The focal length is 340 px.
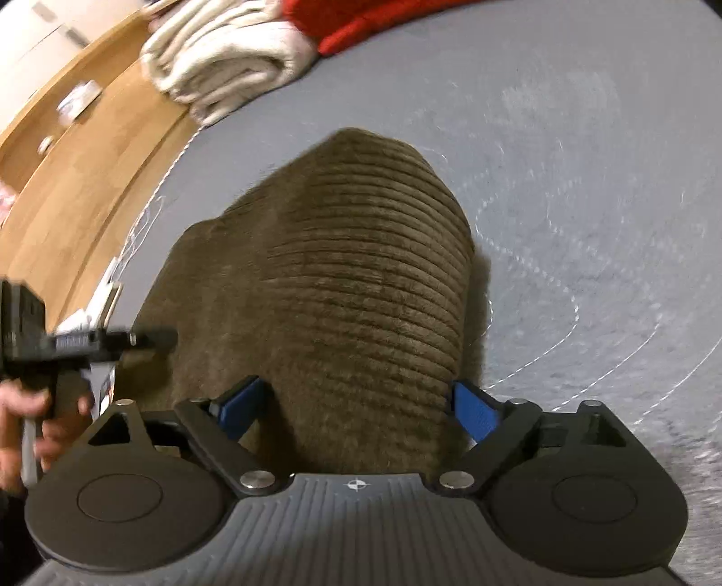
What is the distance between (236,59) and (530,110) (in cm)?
82.1

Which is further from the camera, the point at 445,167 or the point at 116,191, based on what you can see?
the point at 116,191

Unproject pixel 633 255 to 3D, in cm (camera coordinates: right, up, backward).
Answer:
(17.2, 3.1, -15.9)

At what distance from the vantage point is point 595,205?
18.9cm

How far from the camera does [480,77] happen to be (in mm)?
328

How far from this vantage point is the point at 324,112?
49.7cm

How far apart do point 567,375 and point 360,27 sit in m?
0.819

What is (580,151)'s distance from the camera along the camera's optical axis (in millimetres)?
212

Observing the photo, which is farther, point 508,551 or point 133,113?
point 133,113

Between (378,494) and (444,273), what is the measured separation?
0.342 ft

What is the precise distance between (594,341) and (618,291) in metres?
0.036

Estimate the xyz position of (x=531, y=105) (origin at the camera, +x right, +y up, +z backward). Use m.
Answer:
(0.172, 0.200, -0.263)

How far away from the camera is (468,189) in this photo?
0.850ft

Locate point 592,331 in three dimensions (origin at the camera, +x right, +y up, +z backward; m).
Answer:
(0.132, -0.015, -0.159)

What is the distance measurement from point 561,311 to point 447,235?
0.091 meters

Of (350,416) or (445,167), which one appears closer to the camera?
(350,416)

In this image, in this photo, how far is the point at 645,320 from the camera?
142mm

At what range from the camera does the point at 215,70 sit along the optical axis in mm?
743

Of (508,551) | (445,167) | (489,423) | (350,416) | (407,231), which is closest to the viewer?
(508,551)

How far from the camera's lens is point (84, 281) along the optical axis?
28.45 inches

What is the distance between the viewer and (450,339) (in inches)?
5.24

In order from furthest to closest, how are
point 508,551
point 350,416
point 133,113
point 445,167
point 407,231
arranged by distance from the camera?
point 133,113 → point 445,167 → point 407,231 → point 350,416 → point 508,551

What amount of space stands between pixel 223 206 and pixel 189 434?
52.3 cm
